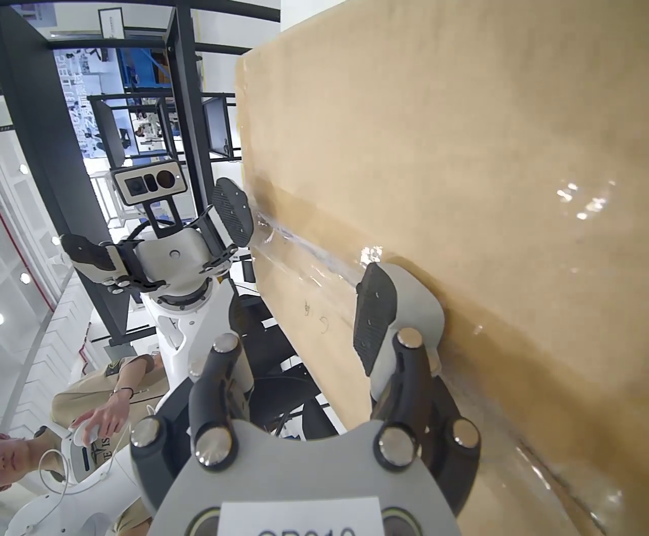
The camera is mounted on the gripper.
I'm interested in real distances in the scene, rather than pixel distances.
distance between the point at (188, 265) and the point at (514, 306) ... 23.9 cm
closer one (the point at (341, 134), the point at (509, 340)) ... The point at (509, 340)
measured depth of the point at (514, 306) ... 6.6 cm
